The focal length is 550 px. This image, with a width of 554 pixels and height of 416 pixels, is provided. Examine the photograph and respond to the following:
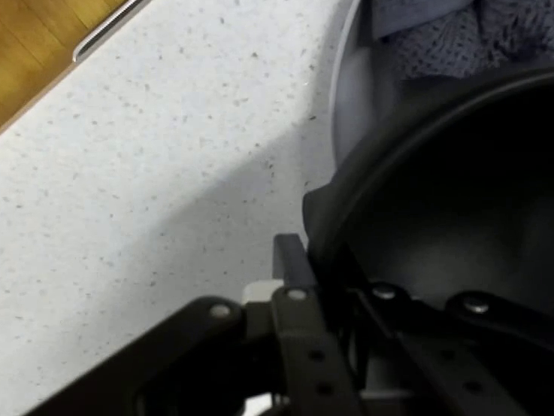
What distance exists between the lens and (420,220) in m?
0.201

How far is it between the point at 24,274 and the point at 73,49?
87.5 cm

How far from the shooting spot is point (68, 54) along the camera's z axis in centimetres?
103.8

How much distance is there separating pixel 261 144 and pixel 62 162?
3.86 inches

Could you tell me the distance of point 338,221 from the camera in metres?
0.147

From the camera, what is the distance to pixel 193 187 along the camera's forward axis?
10.90 inches

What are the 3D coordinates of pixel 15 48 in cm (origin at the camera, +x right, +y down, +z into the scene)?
(-50.3, -30.8, 100.7)

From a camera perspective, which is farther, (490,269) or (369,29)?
(369,29)

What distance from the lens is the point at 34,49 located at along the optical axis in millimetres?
1017

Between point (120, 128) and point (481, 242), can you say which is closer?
point (481, 242)

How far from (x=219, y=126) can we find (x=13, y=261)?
128 millimetres

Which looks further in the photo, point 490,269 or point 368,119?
point 368,119

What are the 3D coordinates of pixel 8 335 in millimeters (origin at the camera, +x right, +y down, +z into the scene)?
(-150, 71, 290)

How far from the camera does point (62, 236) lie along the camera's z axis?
0.893 ft

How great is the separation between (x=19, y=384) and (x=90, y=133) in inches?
6.36

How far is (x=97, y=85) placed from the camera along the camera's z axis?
244 millimetres

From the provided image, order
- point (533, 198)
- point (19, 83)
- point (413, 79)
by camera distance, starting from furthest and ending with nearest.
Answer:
point (19, 83) > point (413, 79) > point (533, 198)

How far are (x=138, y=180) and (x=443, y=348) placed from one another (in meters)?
0.197

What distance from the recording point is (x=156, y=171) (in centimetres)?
26.8

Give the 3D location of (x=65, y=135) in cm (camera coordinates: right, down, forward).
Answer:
(-10.0, -3.4, 25.0)

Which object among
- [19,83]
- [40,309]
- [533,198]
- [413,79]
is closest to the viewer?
[533,198]

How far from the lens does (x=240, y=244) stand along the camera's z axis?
0.977 ft

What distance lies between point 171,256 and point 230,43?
115mm
